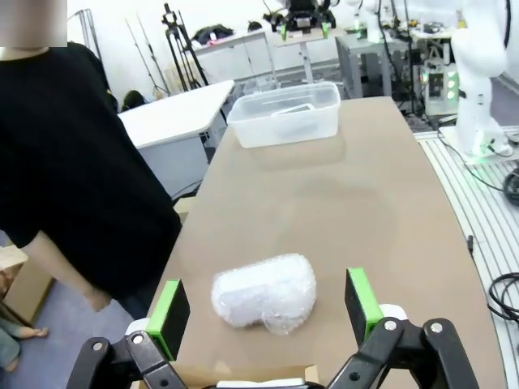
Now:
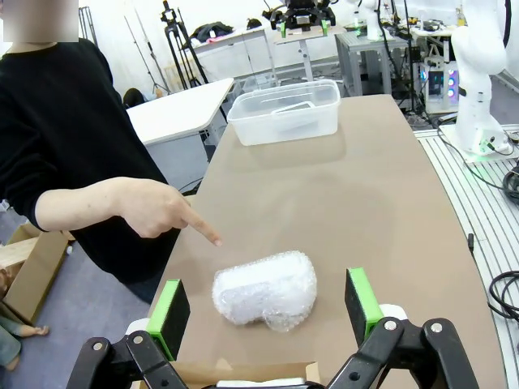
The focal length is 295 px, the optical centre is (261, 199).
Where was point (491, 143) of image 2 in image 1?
[491, 144]
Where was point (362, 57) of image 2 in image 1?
[363, 60]
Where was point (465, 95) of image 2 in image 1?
[465, 97]
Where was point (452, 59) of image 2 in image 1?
[452, 61]
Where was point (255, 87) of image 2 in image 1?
[256, 89]
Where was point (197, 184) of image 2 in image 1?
[197, 186]
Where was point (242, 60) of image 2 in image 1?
[243, 62]
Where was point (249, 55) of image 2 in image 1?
[249, 57]
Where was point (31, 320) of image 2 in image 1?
[30, 322]
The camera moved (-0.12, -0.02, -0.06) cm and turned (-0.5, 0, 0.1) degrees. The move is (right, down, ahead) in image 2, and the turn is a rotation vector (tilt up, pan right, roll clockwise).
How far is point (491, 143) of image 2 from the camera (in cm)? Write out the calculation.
Match in image 1: (491, 144)
Lens distortion: too large to triangulate
Depth by eye: about 73.5 cm
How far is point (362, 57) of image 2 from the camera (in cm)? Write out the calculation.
Match in image 1: (363, 60)
Lens distortion: too large to triangulate
Depth by eye: about 260.1 cm
